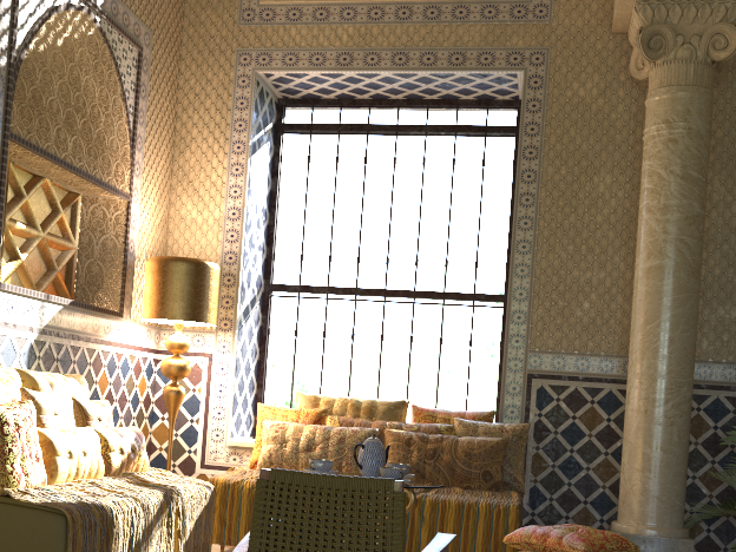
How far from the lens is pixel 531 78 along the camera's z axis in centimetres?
1086

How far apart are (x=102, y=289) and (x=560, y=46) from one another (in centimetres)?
515

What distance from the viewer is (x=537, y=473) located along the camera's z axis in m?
10.3

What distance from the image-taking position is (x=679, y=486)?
9.28 metres

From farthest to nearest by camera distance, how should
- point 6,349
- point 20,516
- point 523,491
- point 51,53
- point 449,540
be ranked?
point 523,491 → point 51,53 → point 6,349 → point 20,516 → point 449,540

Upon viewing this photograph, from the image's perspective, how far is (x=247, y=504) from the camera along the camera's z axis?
9.41 meters

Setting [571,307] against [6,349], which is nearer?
[6,349]

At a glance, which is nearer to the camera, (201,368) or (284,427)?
(284,427)

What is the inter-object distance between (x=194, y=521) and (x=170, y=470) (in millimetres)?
1803

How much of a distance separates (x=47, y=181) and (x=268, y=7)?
351 cm

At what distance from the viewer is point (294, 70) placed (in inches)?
445

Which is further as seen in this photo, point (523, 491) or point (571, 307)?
point (571, 307)

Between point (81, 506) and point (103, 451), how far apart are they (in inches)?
64.3

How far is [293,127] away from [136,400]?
3716mm

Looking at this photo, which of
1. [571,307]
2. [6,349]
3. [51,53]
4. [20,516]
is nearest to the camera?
[20,516]

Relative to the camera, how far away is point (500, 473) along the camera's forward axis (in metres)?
9.71

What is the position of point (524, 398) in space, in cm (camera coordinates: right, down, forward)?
(156, 122, 1044)

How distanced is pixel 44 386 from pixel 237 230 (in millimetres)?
3572

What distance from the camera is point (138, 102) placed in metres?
10.4

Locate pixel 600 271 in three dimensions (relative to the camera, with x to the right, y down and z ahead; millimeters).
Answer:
(2287, -27, 10496)

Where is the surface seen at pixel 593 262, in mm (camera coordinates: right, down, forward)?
(2220, -119, 10518)

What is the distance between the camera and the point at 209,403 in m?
11.0

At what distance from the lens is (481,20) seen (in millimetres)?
11032
